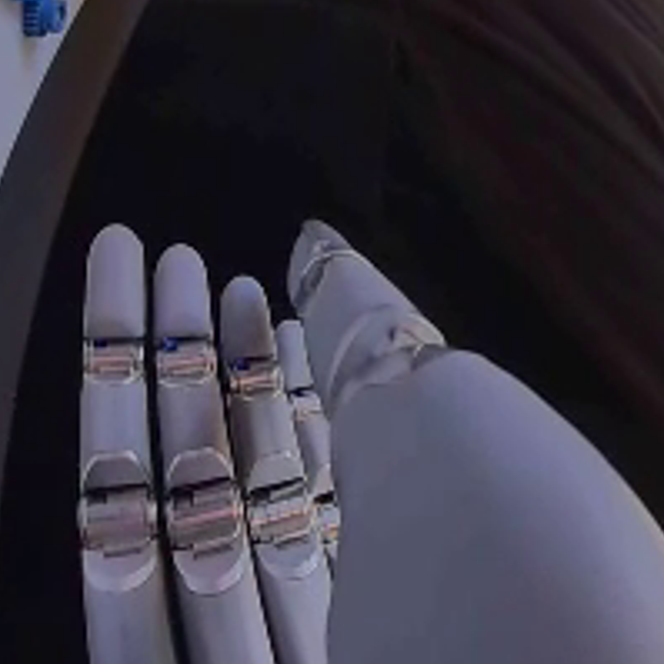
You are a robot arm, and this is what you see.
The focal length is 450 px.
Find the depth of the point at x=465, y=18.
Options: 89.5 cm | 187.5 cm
89.5 cm
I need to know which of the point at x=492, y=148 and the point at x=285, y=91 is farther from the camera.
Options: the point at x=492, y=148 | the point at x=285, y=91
the point at x=492, y=148
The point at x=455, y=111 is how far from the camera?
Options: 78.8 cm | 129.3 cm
78.8 cm
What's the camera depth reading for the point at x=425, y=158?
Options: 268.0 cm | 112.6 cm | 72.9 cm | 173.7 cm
72.9 cm
